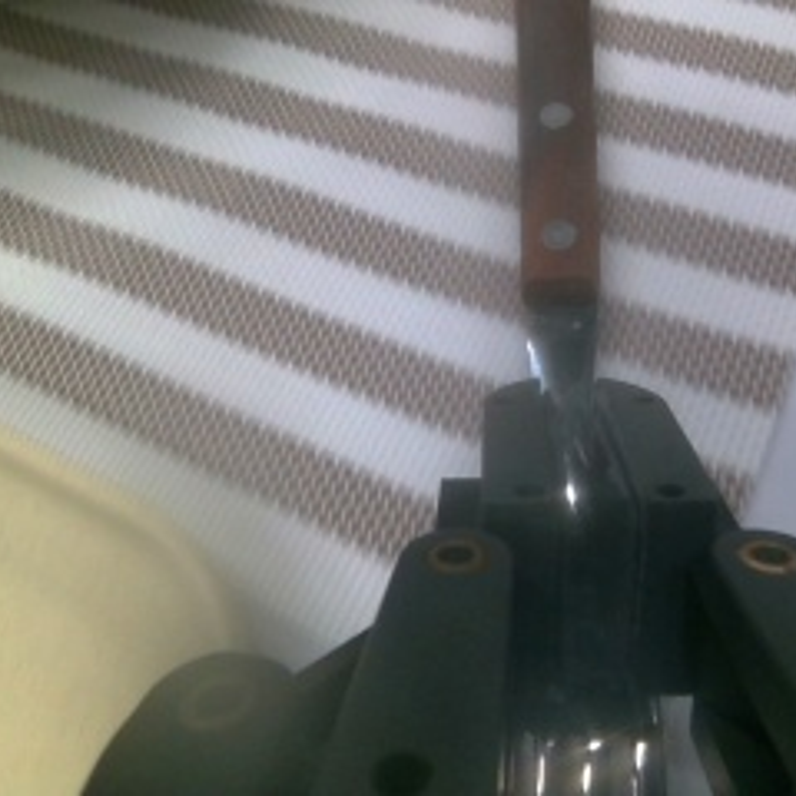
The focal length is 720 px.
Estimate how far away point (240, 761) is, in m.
0.048
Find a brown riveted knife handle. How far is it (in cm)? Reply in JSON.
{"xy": [558, 266], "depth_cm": 11.3}
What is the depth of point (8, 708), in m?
0.104
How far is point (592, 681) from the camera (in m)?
0.077
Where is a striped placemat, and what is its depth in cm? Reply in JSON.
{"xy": [160, 223], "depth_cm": 14.1}
